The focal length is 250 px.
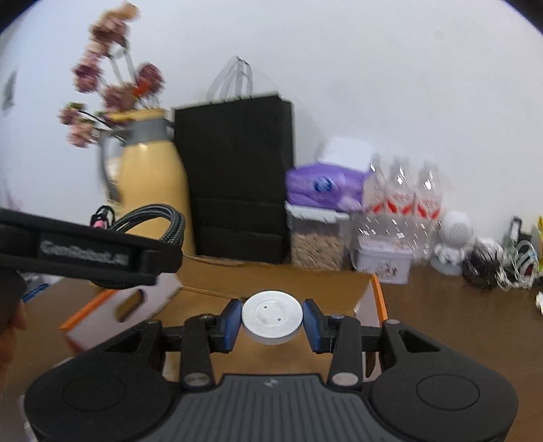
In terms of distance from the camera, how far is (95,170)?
0.712 metres

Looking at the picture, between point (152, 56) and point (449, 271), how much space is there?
3.057 ft

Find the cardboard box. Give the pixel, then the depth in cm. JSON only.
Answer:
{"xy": [272, 282], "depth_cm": 36.1}

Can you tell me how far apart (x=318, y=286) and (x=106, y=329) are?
289mm

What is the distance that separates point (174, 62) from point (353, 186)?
1.844ft

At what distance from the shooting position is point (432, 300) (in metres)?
0.368

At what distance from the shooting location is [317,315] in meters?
0.112

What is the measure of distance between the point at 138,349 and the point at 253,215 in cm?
42.3

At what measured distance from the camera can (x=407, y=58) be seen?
367 mm

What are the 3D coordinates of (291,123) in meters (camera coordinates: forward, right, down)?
(0.443, 0.036, -0.233)

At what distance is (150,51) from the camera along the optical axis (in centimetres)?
49.9

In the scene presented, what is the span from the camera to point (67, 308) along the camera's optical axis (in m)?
0.332

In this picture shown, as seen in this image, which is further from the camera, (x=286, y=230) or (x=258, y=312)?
(x=286, y=230)

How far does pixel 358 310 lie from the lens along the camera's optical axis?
0.336 meters

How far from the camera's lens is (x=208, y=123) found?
448 millimetres

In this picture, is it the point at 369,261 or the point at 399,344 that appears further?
the point at 369,261

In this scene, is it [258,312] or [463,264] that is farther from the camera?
[463,264]

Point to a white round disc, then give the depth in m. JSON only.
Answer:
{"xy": [272, 318], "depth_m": 0.125}

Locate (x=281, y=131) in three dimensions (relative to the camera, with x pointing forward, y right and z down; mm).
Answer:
(402, 15, -194)
